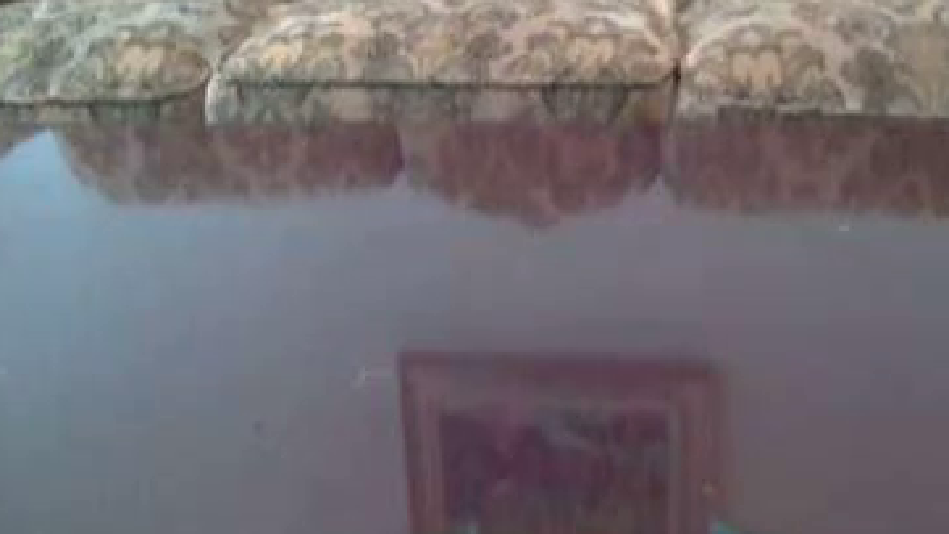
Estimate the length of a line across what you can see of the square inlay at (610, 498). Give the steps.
True span ≈ 11.3 cm
Edges: (408, 493), (723, 502)
Apparent span = √((723 - 408)² + (502 - 493)²) = 315 px
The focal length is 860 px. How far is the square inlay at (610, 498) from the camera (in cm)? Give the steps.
Depth = focal length · true span / apparent span = 860 · 11.3 / 315 = 30.9 cm
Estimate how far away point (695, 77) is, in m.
0.943
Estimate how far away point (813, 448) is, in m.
0.324
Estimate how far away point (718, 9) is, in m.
1.092
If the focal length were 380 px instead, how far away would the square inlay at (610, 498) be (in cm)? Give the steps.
Depth = focal length · true span / apparent span = 380 · 11.3 / 315 = 13.6 cm
